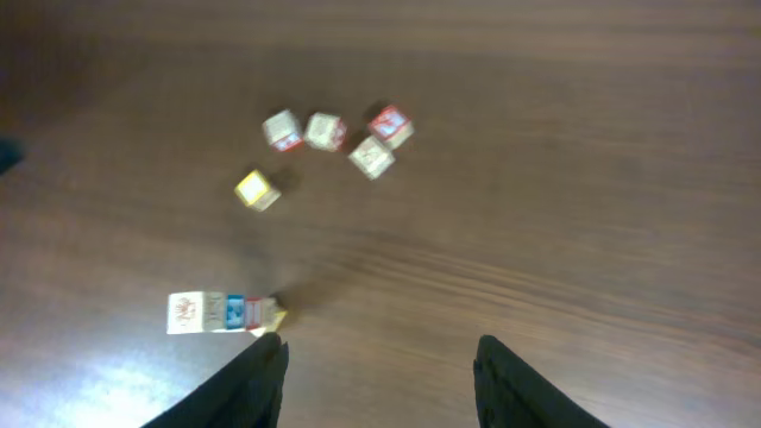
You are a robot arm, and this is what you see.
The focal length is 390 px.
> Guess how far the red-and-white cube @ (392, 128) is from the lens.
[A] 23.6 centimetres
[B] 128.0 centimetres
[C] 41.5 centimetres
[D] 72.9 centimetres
C
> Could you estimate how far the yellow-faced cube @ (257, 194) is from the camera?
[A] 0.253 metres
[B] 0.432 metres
B
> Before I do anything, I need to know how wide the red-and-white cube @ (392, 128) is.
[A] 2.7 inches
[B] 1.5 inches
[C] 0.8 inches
B
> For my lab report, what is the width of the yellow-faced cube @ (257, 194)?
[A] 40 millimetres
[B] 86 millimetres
A
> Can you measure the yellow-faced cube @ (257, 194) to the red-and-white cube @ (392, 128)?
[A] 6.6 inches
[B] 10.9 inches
A
